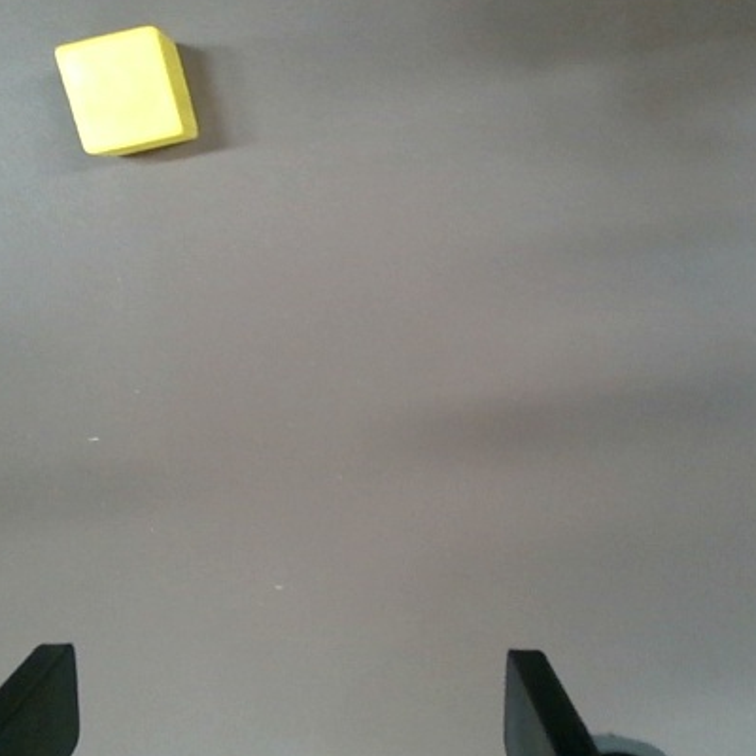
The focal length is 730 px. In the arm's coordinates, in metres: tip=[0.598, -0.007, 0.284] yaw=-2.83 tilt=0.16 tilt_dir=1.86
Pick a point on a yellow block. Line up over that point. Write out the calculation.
Yellow block: at (125, 82)
Spot straight below the gripper: (325, 373)
Error right in the image ≈ -0.089 m
Error up in the image ≈ 0.152 m
Image right, in the arm's axes = (cos(yaw), sin(yaw)) = (cos(-2.83), sin(-2.83)) = (-0.952, -0.307)
Image up, in the arm's axes = (-sin(yaw), cos(yaw)) = (0.307, -0.952)
Move = error right × image right + error up × image up = -0.089 × (-0.952, -0.307) + 0.152 × (0.307, -0.952) = (0.131, -0.117) m
New position = tip + move = (0.598, -0.007) + (0.131, -0.117) = (0.729, -0.124) m
Length of the move = √(0.131² + (-0.117)²) = 0.176 m
Lined up before the move (within 0.02 m)? 0.176 ≥ 0.02, so no
